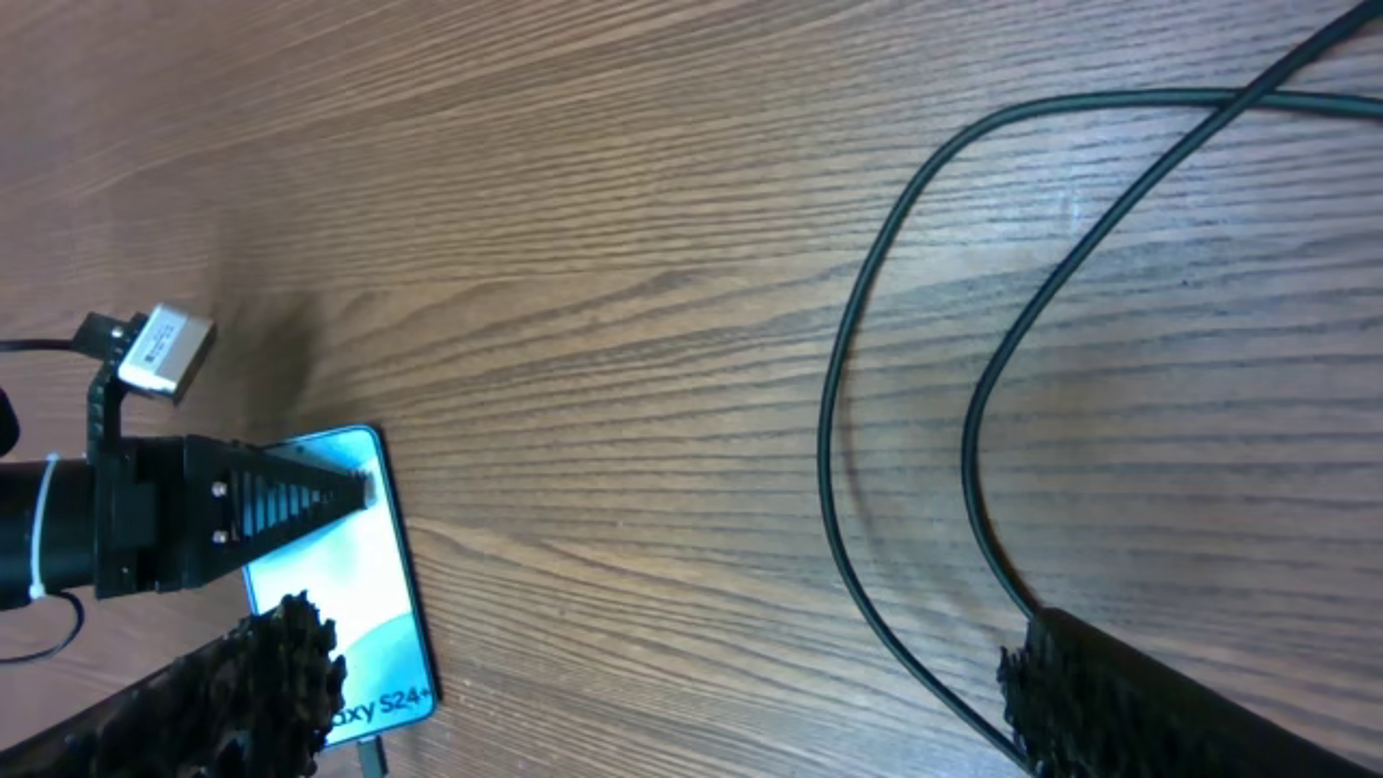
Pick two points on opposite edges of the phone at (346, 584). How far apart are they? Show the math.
True size ≈ 8.8 cm
Edges: (250, 606), (409, 570)
Apparent size = sqrt((409 - 250)^2 + (606 - 570)^2) = 163 px
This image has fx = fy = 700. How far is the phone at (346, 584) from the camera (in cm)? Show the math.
Distance from the camera = focal length * true size / apparent size = 700 * 8.8 / 163 = 37.8 cm
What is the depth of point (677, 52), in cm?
26.9
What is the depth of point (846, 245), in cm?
24.7
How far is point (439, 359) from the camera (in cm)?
34.4
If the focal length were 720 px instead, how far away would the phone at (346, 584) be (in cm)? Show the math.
Distance from the camera = focal length * true size / apparent size = 720 * 8.8 / 163 = 38.9 cm
